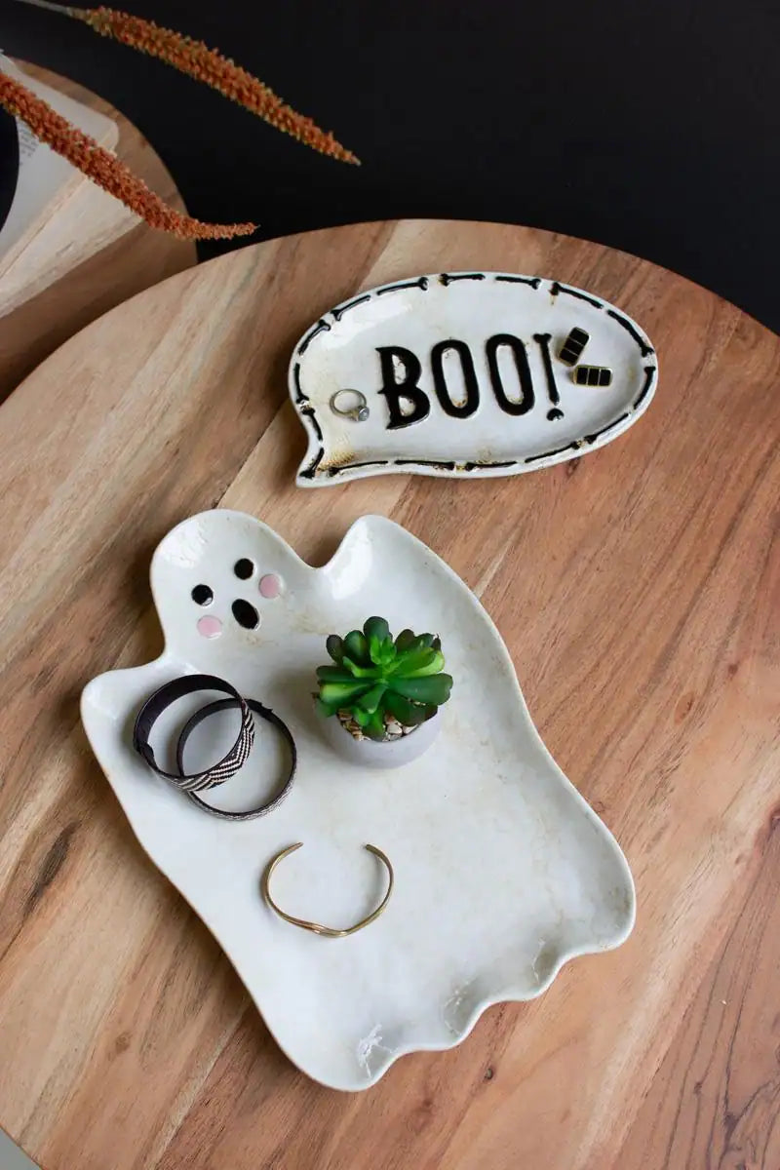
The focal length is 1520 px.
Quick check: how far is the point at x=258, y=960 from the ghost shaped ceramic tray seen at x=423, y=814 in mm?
Approximately 109 mm.
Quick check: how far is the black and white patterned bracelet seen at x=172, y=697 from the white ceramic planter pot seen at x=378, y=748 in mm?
Approximately 111 mm.
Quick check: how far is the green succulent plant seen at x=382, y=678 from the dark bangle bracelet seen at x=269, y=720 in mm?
Approximately 84 mm.
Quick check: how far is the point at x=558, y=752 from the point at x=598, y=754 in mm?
Approximately 21 mm.
